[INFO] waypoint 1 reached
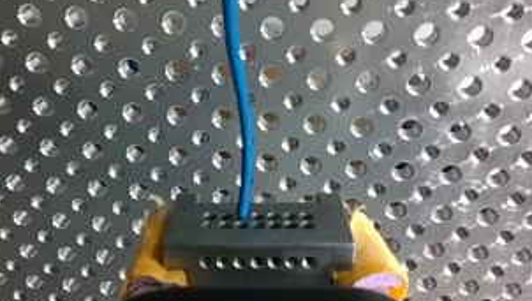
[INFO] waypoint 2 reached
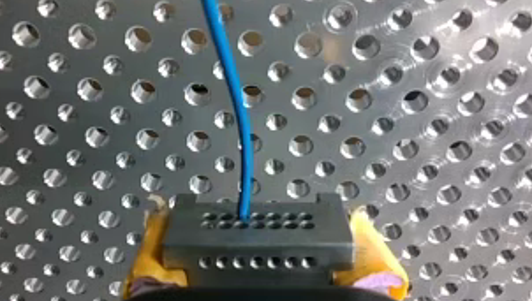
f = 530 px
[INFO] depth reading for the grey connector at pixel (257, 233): 11.8 cm
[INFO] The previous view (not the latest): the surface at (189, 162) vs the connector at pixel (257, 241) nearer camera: the connector at pixel (257, 241)
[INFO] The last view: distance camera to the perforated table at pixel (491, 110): 19.9 cm
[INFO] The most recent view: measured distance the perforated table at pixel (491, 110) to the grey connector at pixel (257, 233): 12.2 cm
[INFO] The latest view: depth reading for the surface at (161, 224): 12.8 cm
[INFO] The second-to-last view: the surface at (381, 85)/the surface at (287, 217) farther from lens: the surface at (381, 85)
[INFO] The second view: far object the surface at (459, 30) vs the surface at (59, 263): the surface at (59, 263)
